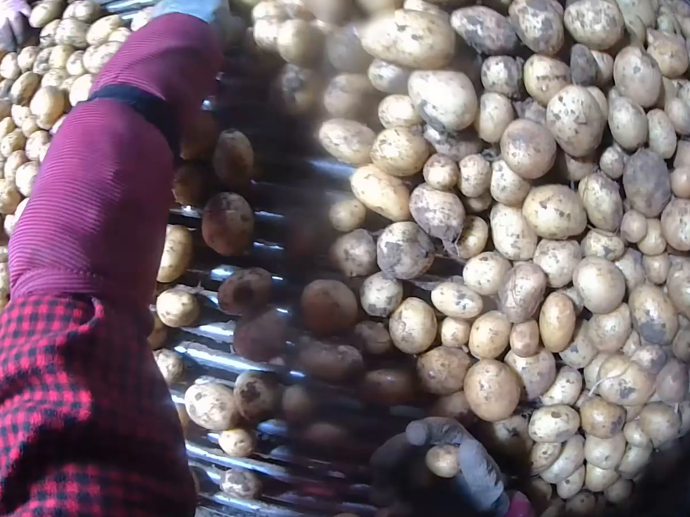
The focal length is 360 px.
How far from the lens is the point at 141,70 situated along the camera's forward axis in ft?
0.644

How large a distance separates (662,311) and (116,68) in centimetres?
48.2

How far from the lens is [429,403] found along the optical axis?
31.2 centimetres

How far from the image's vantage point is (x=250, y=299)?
303mm

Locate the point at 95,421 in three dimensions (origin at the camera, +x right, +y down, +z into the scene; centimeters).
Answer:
(-8.8, 5.7, 9.3)

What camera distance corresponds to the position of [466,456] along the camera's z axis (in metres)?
0.215

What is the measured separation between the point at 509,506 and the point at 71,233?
0.400 metres

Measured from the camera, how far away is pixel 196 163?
12.81 inches

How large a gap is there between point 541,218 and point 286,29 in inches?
10.85

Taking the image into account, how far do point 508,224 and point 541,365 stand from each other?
0.447 feet

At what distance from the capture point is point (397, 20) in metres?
0.230

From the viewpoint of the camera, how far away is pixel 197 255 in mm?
348

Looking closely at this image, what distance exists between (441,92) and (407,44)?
46 mm

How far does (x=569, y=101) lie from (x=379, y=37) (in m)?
0.155

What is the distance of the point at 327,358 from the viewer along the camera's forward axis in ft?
0.975

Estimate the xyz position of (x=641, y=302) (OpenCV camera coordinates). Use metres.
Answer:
(0.268, 0.036, 0.236)

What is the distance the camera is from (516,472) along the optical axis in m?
0.292

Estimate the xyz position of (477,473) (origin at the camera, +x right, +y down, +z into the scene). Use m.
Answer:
(0.097, 0.154, 0.210)
